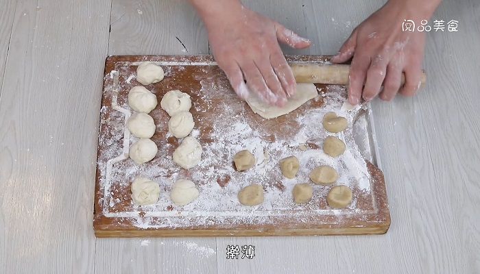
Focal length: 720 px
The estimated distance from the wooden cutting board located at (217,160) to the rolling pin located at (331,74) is 0.206 m.
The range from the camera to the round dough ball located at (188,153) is 0.972 m.
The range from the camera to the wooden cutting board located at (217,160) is 0.993 m.
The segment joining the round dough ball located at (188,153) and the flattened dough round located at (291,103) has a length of 0.168 m.
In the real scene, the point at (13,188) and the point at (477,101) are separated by 0.698 m, point to point.
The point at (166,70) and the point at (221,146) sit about 0.151 m from each other.
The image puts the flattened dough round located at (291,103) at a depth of 1.026 m.
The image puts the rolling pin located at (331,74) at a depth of 1.029 m.
